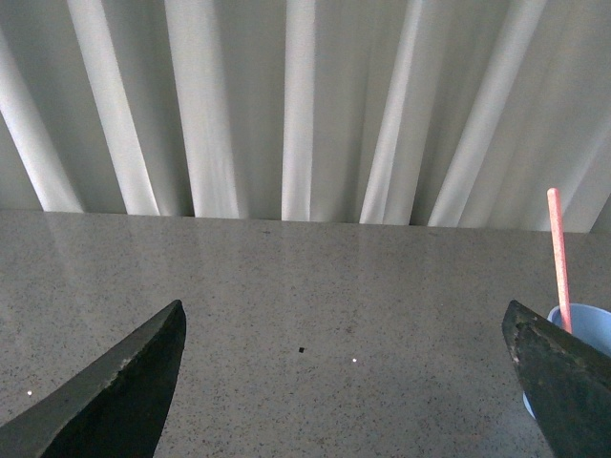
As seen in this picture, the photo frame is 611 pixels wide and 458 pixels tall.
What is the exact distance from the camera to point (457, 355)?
1.389ft

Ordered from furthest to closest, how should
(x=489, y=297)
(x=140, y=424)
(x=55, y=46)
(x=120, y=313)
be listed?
(x=55, y=46) > (x=489, y=297) > (x=120, y=313) > (x=140, y=424)

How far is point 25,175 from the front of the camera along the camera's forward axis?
654 mm

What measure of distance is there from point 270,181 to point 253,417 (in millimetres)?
406

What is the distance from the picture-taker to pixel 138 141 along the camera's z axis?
57.8 cm

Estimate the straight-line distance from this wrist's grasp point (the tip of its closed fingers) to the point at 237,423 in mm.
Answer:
299

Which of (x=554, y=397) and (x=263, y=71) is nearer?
(x=554, y=397)

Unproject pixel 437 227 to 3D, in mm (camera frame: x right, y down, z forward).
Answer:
(233, -13, 669)

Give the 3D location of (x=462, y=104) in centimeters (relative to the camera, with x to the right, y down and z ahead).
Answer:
(23.7, -19.7, 57.1)

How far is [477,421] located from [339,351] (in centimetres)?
14.9

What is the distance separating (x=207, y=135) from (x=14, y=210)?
15.94 inches

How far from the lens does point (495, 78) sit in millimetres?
508

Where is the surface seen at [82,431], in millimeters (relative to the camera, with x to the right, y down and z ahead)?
(-36, 32, 61)

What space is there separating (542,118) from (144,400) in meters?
0.674

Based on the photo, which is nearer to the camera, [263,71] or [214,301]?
[214,301]

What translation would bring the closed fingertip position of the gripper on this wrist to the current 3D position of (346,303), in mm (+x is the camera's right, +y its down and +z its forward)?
(44, 68, 391)

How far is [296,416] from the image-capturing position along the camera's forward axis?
0.356 metres

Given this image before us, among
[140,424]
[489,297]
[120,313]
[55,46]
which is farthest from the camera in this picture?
[55,46]

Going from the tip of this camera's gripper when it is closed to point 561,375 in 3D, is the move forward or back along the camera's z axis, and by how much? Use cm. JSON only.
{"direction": "back", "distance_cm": 2.2}

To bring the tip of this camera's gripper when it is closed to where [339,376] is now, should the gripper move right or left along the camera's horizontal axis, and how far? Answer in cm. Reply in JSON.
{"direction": "right", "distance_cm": 2.6}

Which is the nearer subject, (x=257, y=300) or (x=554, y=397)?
(x=554, y=397)

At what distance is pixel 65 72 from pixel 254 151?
11.94 inches

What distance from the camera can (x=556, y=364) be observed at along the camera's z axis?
8.1 centimetres

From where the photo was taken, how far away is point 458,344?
0.437 meters

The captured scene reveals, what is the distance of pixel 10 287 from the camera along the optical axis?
50.2 centimetres

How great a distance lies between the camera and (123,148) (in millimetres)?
596

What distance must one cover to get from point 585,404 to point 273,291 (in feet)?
1.470
